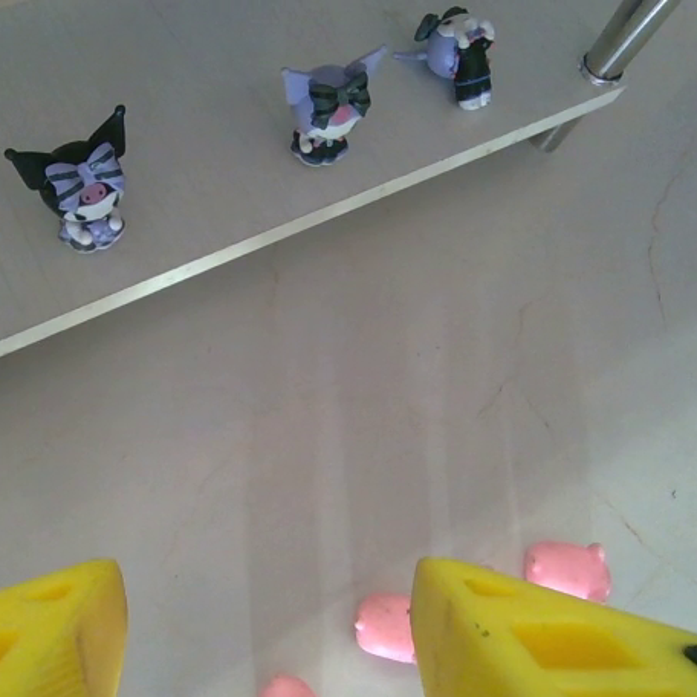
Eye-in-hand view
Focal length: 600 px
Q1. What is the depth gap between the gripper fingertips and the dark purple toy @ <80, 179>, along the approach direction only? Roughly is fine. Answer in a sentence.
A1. I'd say 0.19 metres.

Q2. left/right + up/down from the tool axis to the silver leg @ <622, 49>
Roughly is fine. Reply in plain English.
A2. 0.22 metres to the right and 0.09 metres up in the gripper's own frame.

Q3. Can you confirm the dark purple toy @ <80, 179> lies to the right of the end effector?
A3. no

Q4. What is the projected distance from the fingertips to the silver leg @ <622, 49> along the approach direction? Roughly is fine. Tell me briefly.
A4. The silver leg @ <622, 49>: 0.35 metres.

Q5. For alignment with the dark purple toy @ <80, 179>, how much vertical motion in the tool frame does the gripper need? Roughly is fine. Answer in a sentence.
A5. I'd say 0.03 metres up.

